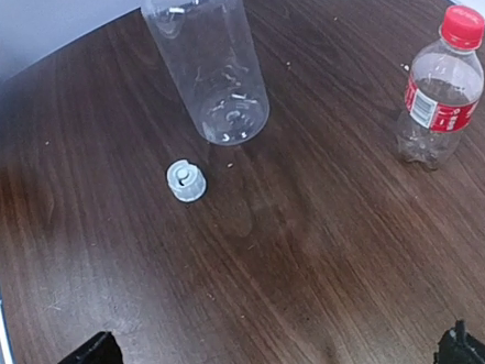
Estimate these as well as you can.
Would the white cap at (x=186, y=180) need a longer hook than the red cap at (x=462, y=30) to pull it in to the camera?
Yes.
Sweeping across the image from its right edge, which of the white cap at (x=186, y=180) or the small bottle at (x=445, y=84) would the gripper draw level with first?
The small bottle.
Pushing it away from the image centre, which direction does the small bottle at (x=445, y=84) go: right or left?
Right.
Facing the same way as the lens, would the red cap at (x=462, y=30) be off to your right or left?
Right.
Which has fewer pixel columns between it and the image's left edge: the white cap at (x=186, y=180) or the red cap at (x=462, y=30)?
The white cap.
